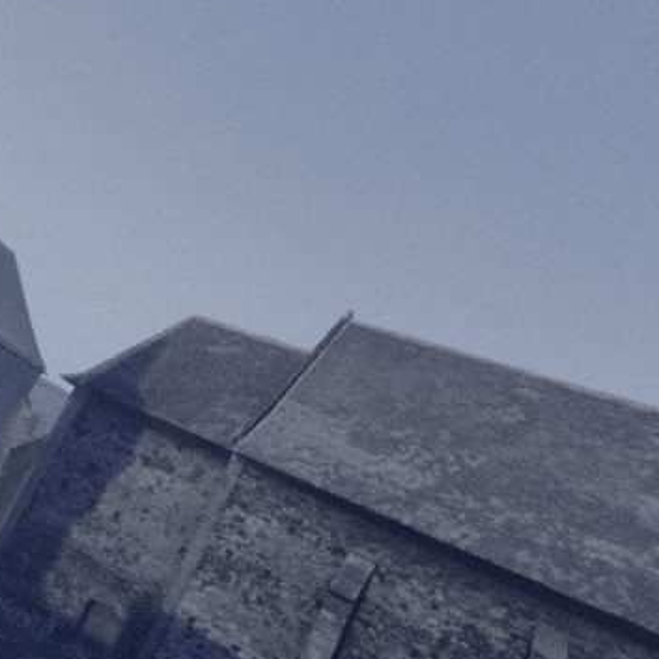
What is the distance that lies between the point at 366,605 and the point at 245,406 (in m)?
7.08

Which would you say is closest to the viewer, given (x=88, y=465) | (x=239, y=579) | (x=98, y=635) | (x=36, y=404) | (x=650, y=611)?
(x=650, y=611)

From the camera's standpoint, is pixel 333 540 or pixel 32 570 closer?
pixel 333 540

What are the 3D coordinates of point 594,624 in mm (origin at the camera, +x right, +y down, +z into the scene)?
(5618, 6473, 13666)

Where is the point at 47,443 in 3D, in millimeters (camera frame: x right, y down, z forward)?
(-10388, 4243, 20439)

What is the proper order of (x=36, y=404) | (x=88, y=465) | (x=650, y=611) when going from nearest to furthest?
1. (x=650, y=611)
2. (x=88, y=465)
3. (x=36, y=404)

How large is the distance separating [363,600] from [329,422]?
5126 mm

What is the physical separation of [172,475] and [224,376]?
4.10 metres

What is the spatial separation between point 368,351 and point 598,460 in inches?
290

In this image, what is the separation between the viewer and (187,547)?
16485 mm

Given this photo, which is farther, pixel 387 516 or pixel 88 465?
pixel 88 465

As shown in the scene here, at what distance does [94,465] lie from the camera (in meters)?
18.0

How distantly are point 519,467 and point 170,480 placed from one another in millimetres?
9893

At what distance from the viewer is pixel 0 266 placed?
27.3m

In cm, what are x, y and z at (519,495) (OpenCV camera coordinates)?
(476, 437, 1612)

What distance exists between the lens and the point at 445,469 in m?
16.7

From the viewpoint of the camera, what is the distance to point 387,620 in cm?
1427

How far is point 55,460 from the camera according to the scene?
60.2ft

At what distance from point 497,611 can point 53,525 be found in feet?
42.1

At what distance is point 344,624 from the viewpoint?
13.5 metres

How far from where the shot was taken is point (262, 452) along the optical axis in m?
16.4

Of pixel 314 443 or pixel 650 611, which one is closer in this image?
pixel 650 611

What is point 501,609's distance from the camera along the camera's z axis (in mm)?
14041
